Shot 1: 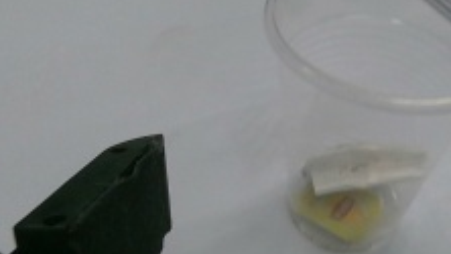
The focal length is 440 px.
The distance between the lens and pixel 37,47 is 26.2 cm.
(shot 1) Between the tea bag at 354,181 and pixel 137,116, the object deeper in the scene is pixel 137,116.
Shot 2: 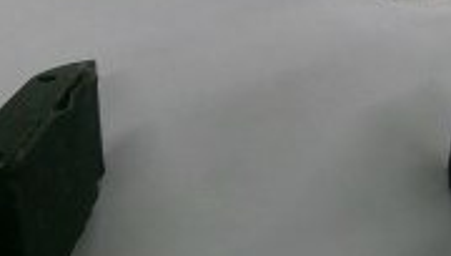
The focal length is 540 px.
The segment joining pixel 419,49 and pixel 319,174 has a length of 3.7 cm.
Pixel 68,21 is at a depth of 11.5 cm.
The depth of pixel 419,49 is 11.5 cm.
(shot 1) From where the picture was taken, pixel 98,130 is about 21.7 cm away.
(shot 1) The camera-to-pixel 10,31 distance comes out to 27.3 cm.
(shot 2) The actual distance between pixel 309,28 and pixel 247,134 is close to 2.9 cm.
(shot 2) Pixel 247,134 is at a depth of 10.6 cm.
